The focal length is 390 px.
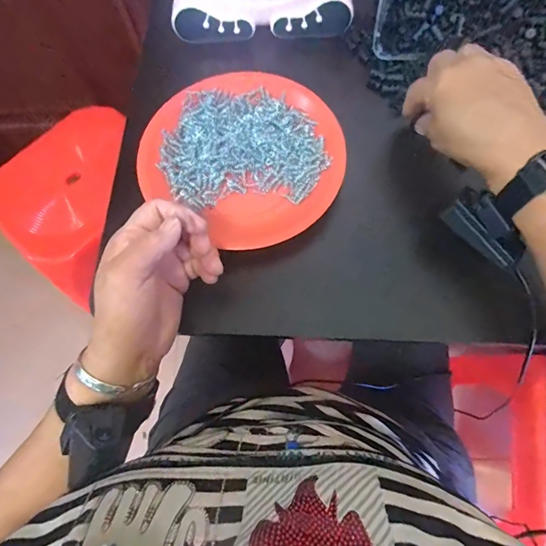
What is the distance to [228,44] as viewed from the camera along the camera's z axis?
448 mm

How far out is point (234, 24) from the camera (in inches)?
17.04

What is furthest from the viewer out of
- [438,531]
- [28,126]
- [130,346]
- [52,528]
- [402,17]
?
[28,126]

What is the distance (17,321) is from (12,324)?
0.053 ft

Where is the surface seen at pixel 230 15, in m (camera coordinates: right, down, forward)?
(-0.046, -0.281, 0.426)

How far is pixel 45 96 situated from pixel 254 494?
1308mm

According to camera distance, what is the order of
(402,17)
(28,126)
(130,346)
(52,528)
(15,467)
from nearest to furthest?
1. (52,528)
2. (130,346)
3. (15,467)
4. (402,17)
5. (28,126)

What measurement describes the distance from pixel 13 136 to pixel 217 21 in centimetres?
104.6

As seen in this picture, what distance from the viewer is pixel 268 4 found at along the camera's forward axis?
0.42 meters

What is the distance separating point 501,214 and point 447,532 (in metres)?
0.22

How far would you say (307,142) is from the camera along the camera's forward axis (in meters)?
0.39

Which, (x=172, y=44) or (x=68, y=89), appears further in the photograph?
(x=68, y=89)

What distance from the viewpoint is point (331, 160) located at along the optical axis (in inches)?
14.82

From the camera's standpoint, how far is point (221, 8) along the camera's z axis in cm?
42.1

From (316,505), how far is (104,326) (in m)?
0.17

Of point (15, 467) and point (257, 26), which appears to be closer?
point (15, 467)

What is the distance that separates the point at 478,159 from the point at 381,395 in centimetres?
33.8

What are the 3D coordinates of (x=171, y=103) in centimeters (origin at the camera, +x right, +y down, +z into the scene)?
(-10.3, -17.2, 39.8)

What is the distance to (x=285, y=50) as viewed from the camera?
1.488 ft

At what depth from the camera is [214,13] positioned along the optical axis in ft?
1.38

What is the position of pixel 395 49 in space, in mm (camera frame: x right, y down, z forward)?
(132, -240, 421)

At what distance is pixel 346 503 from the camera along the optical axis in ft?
0.66

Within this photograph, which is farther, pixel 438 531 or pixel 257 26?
pixel 257 26
